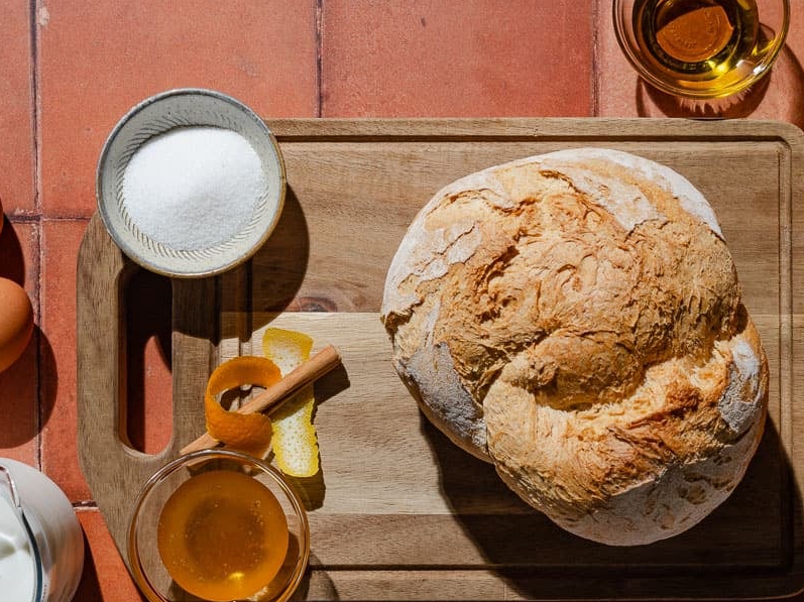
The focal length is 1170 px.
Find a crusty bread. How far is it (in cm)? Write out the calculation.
Position in the image: (584, 341)
Edge pixels: (454, 185), (715, 504)
Apparent size = √((715 − 454)² + (504 − 185)²) = 412 px
Actual size ≈ 17.2 cm
Distance = focal length × actual size ÷ apparent size = 1170 × 17.2 ÷ 412 = 48.8 cm
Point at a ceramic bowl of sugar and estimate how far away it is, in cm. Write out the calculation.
Position in the image: (190, 183)
Edge pixels: (139, 264), (241, 102)
Apparent size = √((241 − 139)² + (264 − 102)²) = 191 px
Actual size ≈ 9.2 cm
Distance = focal length × actual size ÷ apparent size = 1170 × 9.2 ÷ 191 = 56.4 cm
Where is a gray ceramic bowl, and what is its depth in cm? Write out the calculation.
Position in the image: (158, 124)
Edge pixels: (178, 90), (195, 276)
Apparent size = √((195 − 178)² + (276 − 90)²) = 187 px
Actual size ≈ 9.0 cm
Distance = focal length × actual size ÷ apparent size = 1170 × 9.0 ÷ 187 = 56.3 cm
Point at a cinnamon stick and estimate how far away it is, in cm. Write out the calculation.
Position in the image: (278, 391)
Edge pixels: (181, 456), (338, 352)
Apparent size = √((338 − 181)² + (456 − 352)²) = 188 px
Actual size ≈ 9.0 cm
Distance = focal length × actual size ÷ apparent size = 1170 × 9.0 ÷ 188 = 56.0 cm
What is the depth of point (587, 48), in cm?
61.7
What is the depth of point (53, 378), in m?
0.615
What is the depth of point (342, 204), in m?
0.566
